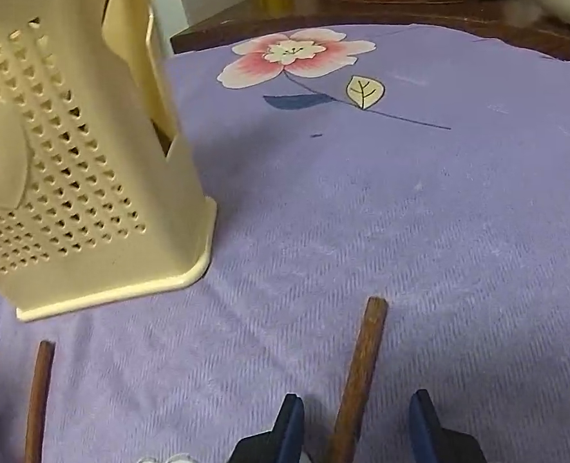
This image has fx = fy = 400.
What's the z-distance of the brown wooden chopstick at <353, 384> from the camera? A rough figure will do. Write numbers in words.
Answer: Twelve centimetres
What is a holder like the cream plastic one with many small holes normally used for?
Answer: Holding and draining utensils
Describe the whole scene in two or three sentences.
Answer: A purple cloth with a pink and white flower design covers a surface, with a cream perforated plastic holder standing on the left. Two slim brown wooden sticks lie apart near the bottom of the view. The dark tips of a gripper reach in from the bottom edge, on either side of one of the sticks.
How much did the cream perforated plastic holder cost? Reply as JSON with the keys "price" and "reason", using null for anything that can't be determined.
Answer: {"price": null, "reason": "The photo does not show what the holder cost."}
